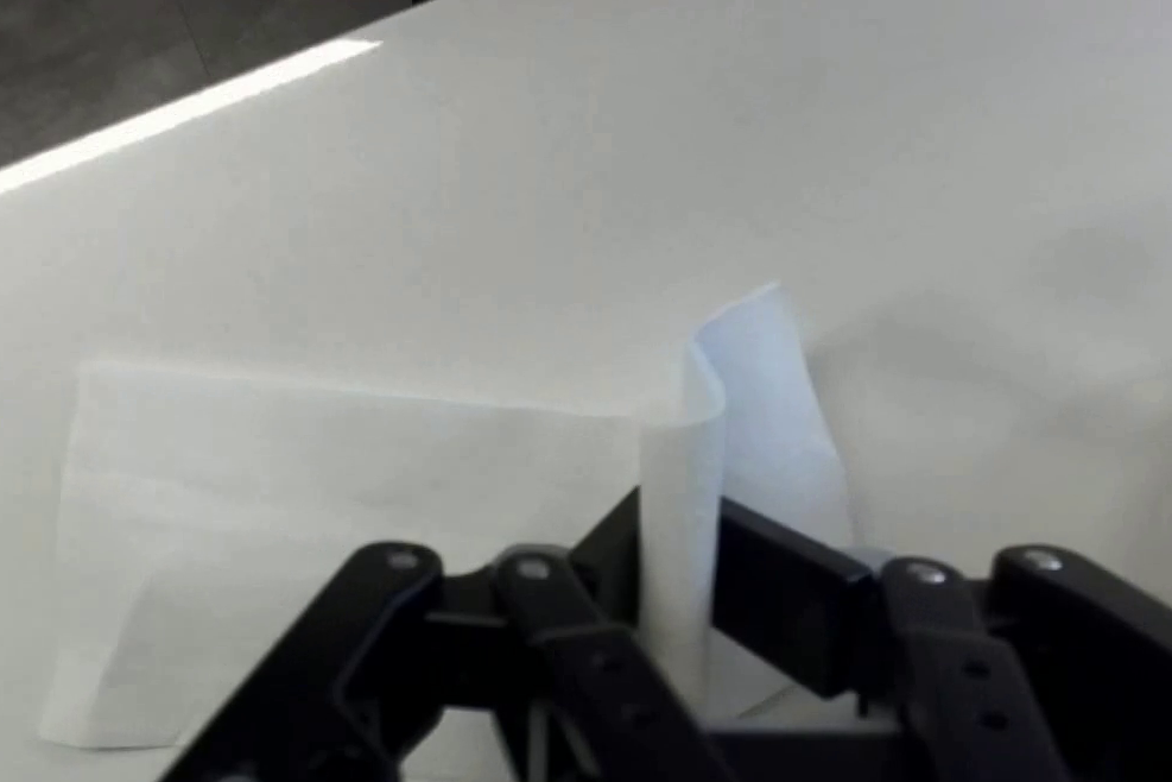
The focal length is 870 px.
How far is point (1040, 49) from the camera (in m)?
0.196
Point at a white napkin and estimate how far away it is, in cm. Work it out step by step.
Position in the image: (236, 473)
Edges: (59, 580), (846, 489)
Size in the image = sqrt((846 - 59)^2 + (580 - 489)^2) = 792 px
Real size ≈ 17.3 cm
Distance = focal length * real size / size in the image = 870 * 17.3 / 792 = 19.0 cm
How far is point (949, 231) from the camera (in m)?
0.194
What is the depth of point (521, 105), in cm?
19.7
